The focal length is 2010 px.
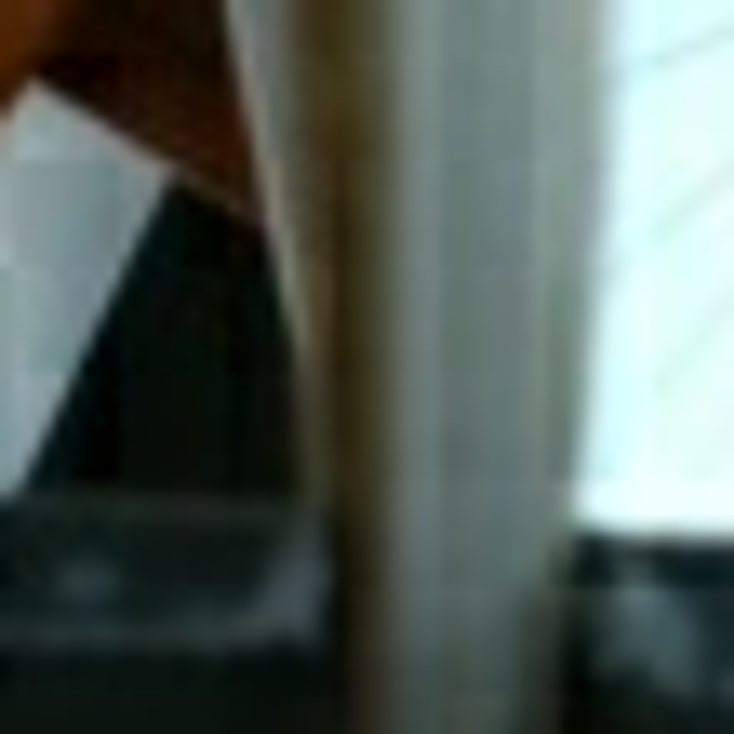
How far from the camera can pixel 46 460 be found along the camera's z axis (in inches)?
21.39

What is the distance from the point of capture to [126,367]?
1.851 feet

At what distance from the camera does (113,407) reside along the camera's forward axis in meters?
0.57

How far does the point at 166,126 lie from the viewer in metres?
0.39

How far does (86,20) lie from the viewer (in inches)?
14.84

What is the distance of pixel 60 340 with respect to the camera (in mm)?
513

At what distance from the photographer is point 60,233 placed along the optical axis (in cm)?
47.9

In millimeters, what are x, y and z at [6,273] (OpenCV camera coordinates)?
(-82, -21, 461)

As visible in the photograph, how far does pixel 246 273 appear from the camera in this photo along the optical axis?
1.828 ft

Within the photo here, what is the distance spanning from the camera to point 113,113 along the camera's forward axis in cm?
38.4
